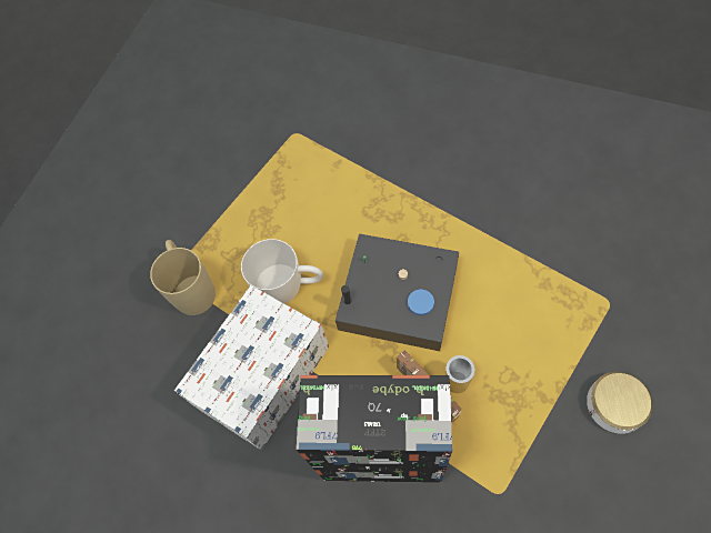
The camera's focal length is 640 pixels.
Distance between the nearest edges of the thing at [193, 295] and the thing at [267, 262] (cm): 6 cm
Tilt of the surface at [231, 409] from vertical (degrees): 90°
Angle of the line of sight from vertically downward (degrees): 26°
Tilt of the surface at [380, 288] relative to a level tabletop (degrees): 0°
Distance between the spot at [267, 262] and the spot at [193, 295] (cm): 14 cm
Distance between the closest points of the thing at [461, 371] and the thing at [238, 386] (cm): 19 cm
